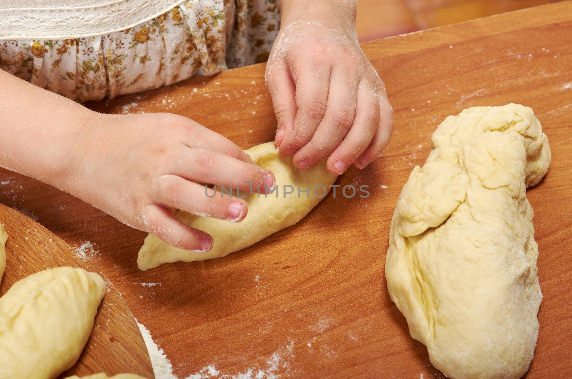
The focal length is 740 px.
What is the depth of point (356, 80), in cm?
44.0
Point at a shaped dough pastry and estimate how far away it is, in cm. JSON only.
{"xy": [257, 212], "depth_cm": 43.9}
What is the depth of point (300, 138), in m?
0.43
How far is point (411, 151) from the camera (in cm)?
48.7
